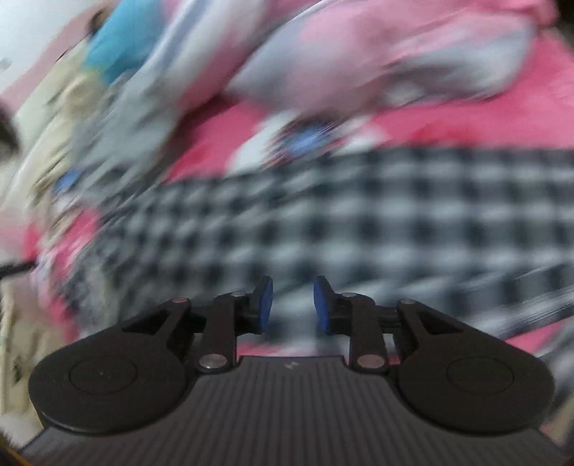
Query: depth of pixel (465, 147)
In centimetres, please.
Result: 28.0 centimetres
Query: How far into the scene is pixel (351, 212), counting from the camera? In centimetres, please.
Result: 30.2 centimetres
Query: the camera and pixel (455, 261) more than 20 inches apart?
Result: no
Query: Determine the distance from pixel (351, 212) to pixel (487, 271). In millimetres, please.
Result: 168 millimetres
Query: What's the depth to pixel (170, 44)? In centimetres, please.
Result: 38.2 centimetres
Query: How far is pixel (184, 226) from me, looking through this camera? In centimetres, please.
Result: 38.9 centimetres
